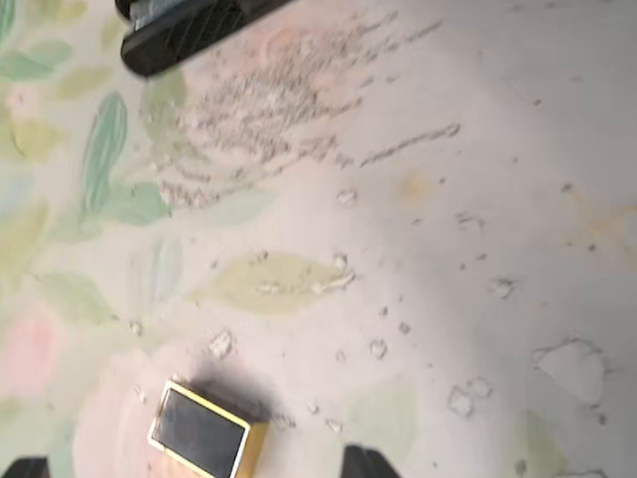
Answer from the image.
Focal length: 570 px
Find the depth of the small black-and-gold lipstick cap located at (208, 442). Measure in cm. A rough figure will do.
22
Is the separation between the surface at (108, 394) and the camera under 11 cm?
no
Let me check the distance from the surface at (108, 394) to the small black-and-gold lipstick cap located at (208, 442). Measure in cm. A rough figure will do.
6
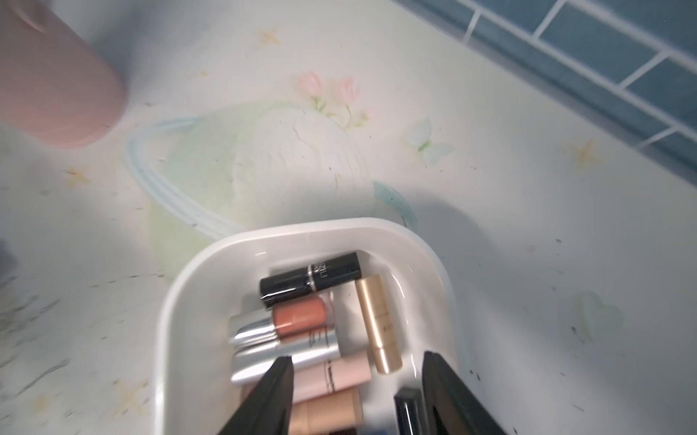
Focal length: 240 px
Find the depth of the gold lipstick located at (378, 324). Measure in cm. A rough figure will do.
19
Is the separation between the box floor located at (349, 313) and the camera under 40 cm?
yes
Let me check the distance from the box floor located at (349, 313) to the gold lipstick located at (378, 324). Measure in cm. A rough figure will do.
3
